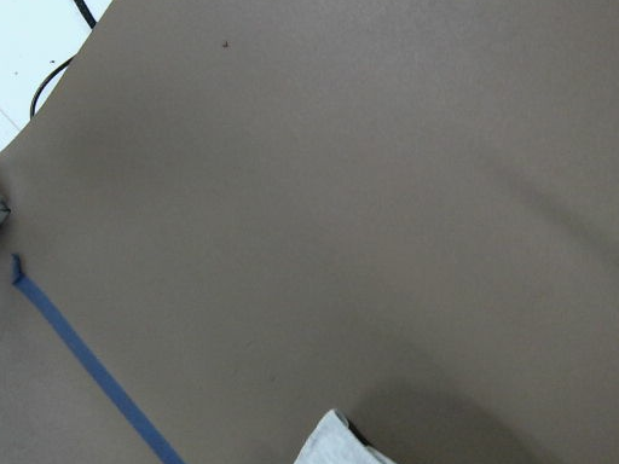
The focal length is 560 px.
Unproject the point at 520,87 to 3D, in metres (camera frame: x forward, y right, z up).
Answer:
(0.246, 0.094, 0.065)

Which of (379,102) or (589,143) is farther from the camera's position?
(379,102)

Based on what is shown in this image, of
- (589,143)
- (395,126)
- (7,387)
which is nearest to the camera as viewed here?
(589,143)

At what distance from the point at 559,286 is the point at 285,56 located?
0.565 ft

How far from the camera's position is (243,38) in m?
0.295

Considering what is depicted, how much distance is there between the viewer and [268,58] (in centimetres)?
28.9

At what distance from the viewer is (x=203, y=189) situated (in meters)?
0.300

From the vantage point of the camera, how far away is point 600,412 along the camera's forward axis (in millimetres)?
233

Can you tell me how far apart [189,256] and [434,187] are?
13.4 centimetres

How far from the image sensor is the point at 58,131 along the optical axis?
0.333 meters

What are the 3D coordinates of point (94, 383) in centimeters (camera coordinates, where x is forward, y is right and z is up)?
(32.0, -12.1, -8.5)

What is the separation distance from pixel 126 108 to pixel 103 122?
0.017m

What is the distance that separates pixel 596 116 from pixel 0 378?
355 millimetres

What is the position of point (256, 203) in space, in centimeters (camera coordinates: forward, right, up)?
(28.9, -2.7, 1.5)

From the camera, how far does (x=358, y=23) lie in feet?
0.896

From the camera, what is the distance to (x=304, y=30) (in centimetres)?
28.3

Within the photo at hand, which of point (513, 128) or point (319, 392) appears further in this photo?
point (319, 392)

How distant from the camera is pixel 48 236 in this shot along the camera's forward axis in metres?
0.333

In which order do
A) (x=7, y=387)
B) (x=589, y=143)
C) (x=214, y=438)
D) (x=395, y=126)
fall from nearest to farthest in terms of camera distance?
(x=589, y=143) < (x=395, y=126) < (x=214, y=438) < (x=7, y=387)

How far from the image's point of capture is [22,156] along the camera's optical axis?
340mm

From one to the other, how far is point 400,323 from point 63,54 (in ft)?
1.231

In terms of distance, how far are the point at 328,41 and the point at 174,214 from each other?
0.123 metres
